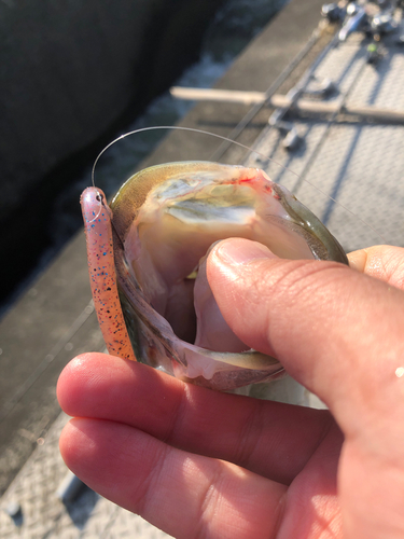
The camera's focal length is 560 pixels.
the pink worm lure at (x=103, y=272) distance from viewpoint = 0.17 m
